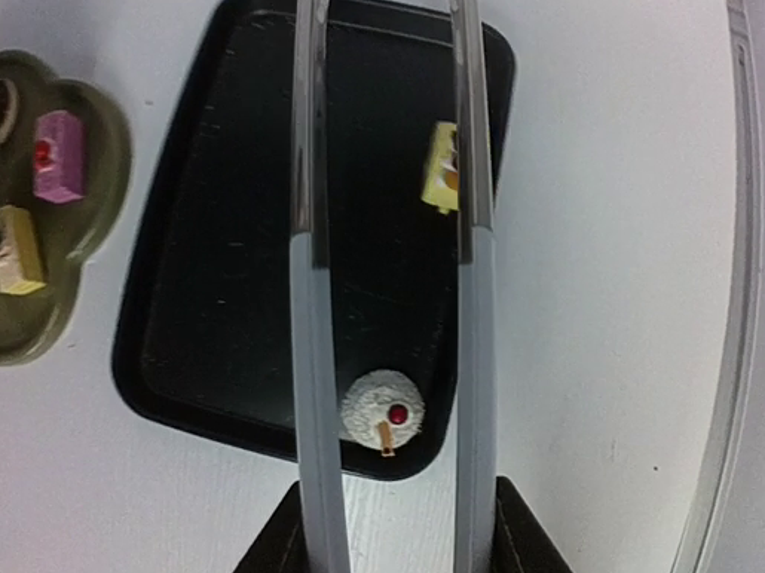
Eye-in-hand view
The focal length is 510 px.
hand-cam up/down offset from the tool axis to the pink cake near [57, 150]	up 0.010 meters
left or right from the jaws to the pink cake near [57, 150]	left
lateral gap from the fingertips to the black tray near [202, 339]	left 0.143 meters
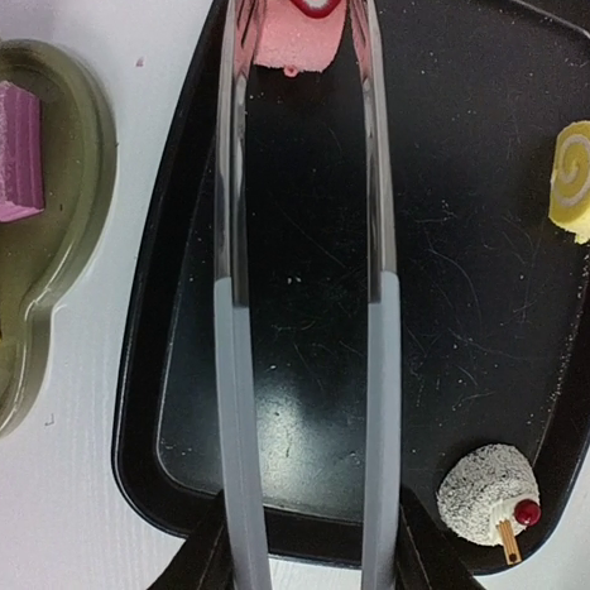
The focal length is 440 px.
hand-cam up/down offset from the tool axis to the pink cake near [3, 138]	up 0.080 meters
left or right from the jaws to the black tray near [513, 311]	right
lateral gap from the fingertips to the pink cake near [3, 138]	left 0.147 meters
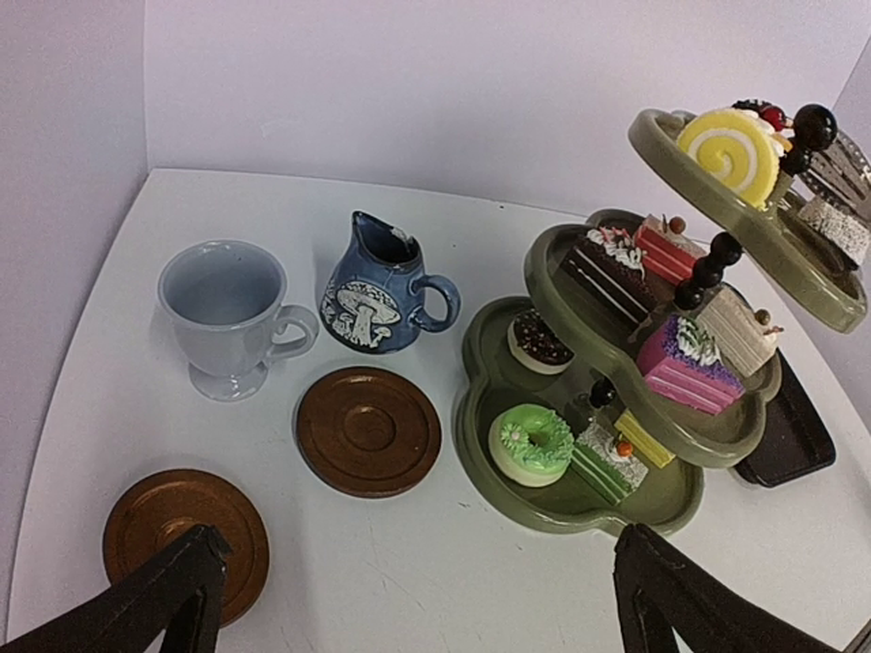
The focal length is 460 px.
hand-cam up/down offset from the tool axis to the yellow roll near [727, 142]	up 0.088 meters
left or right from the jaws to the blue pot near [373, 312]	left
lateral gap from the fingertips to the yellow roll near [727, 142]	right 0.165 meters
